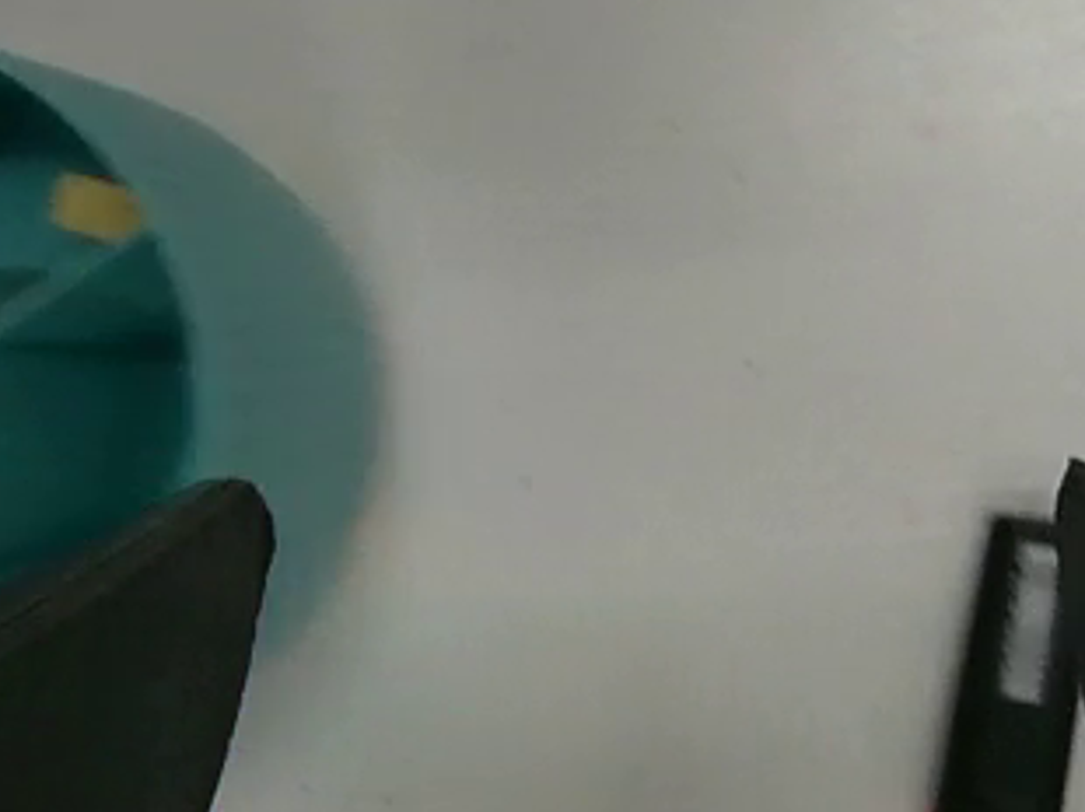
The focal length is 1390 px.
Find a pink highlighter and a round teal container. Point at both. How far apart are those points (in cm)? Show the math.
Pink highlighter: pixel (999, 796), depth ~ 29.3 cm
Round teal container: pixel (64, 376), depth ~ 25.8 cm
Gap across the image ~ 20.4 cm
Depth gap = 29.3 - 25.8 = 3.5 cm
Distance = sqrt(gap across the image**2 + depth gap**2) = sqrt(20.4**2 + 3.5**2) = 20.7 cm
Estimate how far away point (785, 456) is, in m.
0.314
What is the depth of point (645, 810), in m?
0.320
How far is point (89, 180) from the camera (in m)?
0.290
